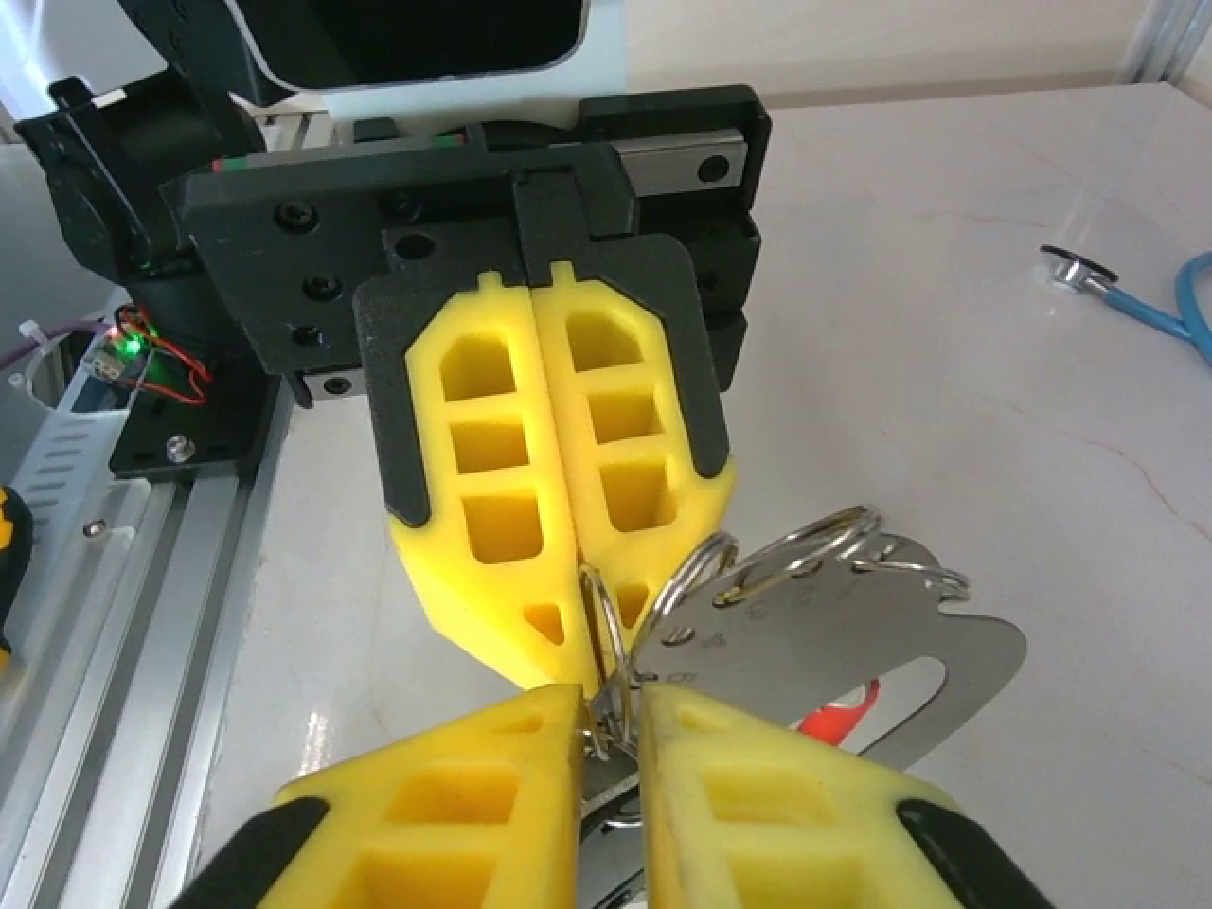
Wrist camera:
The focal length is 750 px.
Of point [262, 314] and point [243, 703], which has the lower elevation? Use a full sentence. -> Of point [262, 314] and point [243, 703], point [243, 703] is lower.
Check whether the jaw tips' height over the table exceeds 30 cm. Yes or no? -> No
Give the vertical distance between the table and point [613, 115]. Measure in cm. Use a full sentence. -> Measured up from the table, point [613, 115] is at 21.0 cm.
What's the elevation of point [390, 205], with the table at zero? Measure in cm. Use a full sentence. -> Measured up from the table, point [390, 205] is at 20.6 cm.
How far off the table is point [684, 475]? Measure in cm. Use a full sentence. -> Measured up from the table, point [684, 475] is at 18.6 cm.
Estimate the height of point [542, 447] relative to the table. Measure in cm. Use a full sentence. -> Point [542, 447] is 19.1 cm above the table.
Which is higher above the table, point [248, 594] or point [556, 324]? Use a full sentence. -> Of point [248, 594] and point [556, 324], point [556, 324] is higher.
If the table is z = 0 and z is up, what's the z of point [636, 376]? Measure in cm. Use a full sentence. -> Relative to the table, the height of point [636, 376] is 19.4 cm.
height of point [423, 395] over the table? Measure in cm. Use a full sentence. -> Relative to the table, the height of point [423, 395] is 19.6 cm.
